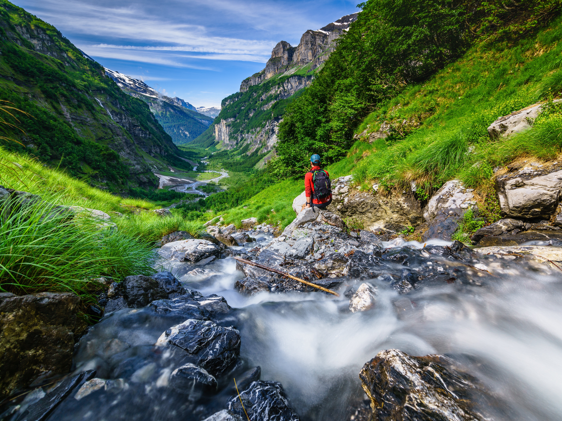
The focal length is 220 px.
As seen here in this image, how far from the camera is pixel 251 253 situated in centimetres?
884

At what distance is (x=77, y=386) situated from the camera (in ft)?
7.83

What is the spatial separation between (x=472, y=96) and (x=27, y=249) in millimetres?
15123

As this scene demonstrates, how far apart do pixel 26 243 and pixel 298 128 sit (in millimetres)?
21986

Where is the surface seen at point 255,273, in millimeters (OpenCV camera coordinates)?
(-676, 1718, 6039)

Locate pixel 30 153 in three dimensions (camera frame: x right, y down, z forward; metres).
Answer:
(-15.05, -3.45, 13.95)

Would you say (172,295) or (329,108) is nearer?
(172,295)

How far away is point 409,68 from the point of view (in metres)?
14.3

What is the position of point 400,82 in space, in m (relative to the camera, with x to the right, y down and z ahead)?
(8.53, -9.10, 15.06)

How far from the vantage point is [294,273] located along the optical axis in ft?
19.2

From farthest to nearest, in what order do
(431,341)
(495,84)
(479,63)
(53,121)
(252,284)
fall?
(53,121), (479,63), (495,84), (252,284), (431,341)

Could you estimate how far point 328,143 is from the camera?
19876 mm

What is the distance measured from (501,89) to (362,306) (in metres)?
11.3

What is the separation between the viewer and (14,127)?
3478 millimetres

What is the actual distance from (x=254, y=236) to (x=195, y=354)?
10.4 m

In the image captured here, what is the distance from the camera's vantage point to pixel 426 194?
7508 mm

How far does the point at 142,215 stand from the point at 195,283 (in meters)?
7.48

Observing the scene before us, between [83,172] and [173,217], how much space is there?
6365 centimetres

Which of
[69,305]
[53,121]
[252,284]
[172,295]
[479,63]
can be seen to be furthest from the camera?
[53,121]

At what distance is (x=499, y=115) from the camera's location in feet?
22.8

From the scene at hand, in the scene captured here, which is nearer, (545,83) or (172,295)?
(172,295)

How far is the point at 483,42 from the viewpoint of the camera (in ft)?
36.8

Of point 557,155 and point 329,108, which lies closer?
point 557,155
